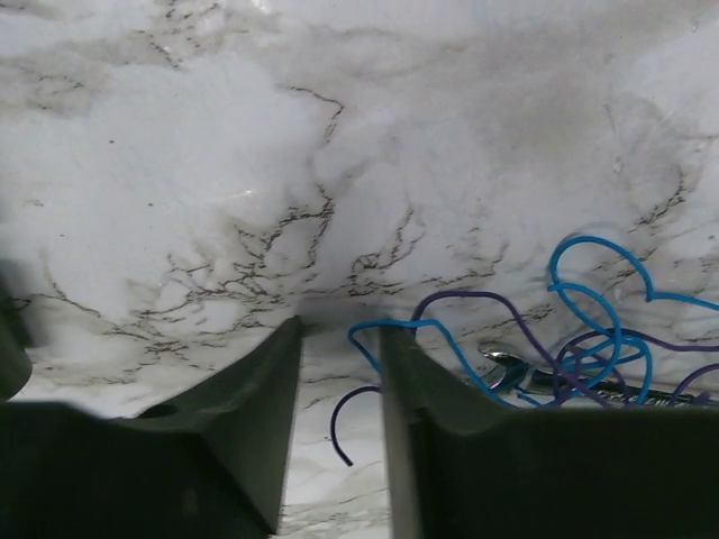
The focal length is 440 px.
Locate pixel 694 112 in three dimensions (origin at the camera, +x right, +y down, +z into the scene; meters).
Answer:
(0.088, -0.043, 0.116)

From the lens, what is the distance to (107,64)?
0.108 metres

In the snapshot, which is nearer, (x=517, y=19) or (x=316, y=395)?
(x=517, y=19)

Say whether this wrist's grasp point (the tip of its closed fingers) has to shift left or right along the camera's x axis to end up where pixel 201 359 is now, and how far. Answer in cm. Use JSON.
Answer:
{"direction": "left", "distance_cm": 5.2}

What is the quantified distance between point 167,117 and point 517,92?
0.300 feet

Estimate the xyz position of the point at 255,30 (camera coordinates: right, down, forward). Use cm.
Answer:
(-2.6, -5.9, 10.5)

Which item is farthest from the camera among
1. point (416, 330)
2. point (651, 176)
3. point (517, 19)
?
point (416, 330)

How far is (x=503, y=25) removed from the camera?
0.105 m

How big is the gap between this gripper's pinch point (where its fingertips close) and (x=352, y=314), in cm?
0.6

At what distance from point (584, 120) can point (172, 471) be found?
0.404 feet

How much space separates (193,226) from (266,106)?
0.043 m

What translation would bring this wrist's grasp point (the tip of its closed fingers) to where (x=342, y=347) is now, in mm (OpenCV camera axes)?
(-1, 7, 8)

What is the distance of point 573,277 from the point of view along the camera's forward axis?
0.143 meters

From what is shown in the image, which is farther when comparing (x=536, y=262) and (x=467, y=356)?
(x=467, y=356)

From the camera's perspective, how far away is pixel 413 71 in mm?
110

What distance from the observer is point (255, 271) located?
0.140 m

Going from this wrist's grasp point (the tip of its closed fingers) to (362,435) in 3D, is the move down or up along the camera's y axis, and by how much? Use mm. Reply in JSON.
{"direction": "down", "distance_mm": 48}

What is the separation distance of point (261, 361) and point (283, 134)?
6.0 centimetres

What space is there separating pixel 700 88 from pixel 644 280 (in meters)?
0.059

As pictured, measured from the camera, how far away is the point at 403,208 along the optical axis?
129mm

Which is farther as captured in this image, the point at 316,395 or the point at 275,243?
the point at 316,395

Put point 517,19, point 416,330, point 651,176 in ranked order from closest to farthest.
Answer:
point 517,19, point 651,176, point 416,330

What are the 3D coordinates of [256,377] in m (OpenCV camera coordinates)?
(-0.022, 0.022, 0.093)

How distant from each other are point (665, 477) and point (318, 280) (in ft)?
0.389

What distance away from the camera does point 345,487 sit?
201mm

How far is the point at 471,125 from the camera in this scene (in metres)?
0.117

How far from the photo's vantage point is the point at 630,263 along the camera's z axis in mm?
140
